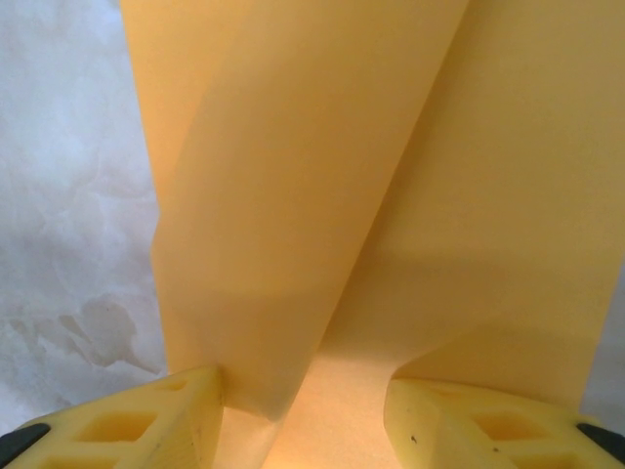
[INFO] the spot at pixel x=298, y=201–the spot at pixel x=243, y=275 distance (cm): 2
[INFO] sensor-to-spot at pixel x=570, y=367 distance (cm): 7
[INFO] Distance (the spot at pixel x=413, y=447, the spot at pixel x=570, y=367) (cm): 3
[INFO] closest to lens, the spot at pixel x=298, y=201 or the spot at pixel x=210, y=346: spot at pixel x=298, y=201
